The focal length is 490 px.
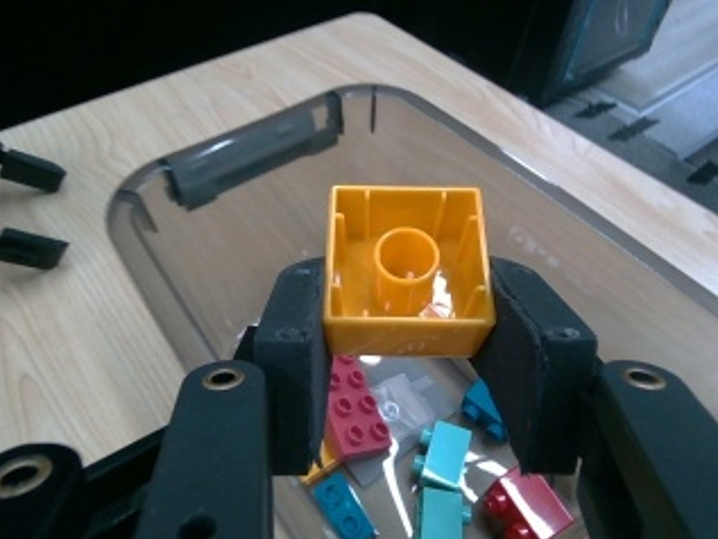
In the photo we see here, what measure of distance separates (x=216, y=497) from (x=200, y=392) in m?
0.019

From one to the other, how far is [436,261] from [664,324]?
0.143 m

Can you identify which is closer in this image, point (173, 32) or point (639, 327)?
point (639, 327)

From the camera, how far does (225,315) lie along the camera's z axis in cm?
30.3

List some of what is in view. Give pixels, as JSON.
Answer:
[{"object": "orange square brick", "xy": [406, 270]}, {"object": "clear plastic bin", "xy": [225, 168]}]

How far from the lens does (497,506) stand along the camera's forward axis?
0.748 feet

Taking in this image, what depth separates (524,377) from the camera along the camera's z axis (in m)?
0.077

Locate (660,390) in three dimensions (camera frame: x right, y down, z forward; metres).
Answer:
(0.040, 0.016, 0.065)

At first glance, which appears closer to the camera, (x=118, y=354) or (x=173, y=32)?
(x=118, y=354)

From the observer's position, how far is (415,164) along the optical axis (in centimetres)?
27.0

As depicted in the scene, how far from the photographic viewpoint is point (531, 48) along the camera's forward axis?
1.357 metres

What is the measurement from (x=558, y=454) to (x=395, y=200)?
0.190 ft

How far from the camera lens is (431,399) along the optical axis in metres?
0.284

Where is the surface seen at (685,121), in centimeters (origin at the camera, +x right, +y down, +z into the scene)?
(104.2, -47.4, 155.0)

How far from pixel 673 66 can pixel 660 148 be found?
540mm

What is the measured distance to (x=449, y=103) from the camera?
48.1 centimetres

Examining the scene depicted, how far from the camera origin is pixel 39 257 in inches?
12.84

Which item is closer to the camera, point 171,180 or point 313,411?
point 313,411
